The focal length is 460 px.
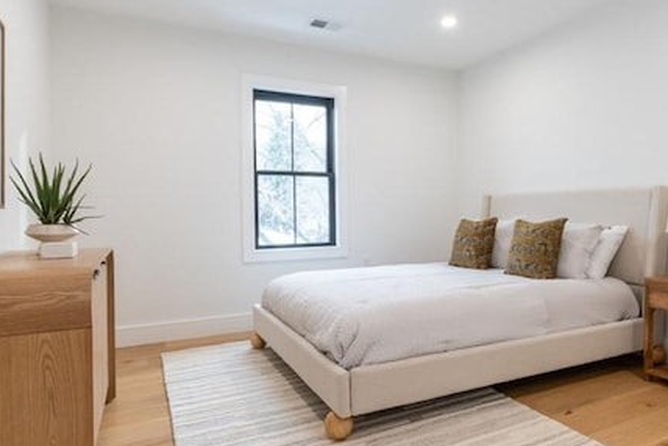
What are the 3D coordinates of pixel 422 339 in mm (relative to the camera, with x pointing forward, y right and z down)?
(2193, 437, 565)

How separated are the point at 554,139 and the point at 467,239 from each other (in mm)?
1188

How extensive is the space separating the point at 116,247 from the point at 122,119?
39.2 inches

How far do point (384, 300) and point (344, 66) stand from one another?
112 inches

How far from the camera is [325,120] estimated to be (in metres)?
4.48

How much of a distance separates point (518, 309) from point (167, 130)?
302 cm

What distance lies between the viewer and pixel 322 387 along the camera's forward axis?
218 centimetres

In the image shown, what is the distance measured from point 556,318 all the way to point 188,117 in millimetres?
3186

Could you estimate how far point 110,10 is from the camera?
364cm

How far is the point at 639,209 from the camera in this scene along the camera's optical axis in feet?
9.36

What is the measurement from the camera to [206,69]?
3.96 metres

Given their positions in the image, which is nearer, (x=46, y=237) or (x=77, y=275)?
(x=77, y=275)

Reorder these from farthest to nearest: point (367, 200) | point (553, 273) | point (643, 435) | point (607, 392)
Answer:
1. point (367, 200)
2. point (553, 273)
3. point (607, 392)
4. point (643, 435)

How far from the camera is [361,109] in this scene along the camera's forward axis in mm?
4482

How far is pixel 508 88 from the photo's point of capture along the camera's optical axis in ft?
13.9

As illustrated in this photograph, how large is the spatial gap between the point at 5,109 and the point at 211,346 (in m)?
2.05

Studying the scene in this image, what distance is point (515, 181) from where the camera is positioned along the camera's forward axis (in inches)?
163

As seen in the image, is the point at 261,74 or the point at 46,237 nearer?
the point at 46,237

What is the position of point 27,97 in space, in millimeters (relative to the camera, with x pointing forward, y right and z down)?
(2876, -1769, -737)

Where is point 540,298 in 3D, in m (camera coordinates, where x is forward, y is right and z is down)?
(2.52, 1.20, 0.44)

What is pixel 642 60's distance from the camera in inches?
117

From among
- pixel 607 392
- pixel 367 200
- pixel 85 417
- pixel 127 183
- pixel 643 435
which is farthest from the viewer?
pixel 367 200

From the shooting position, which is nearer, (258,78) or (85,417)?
(85,417)
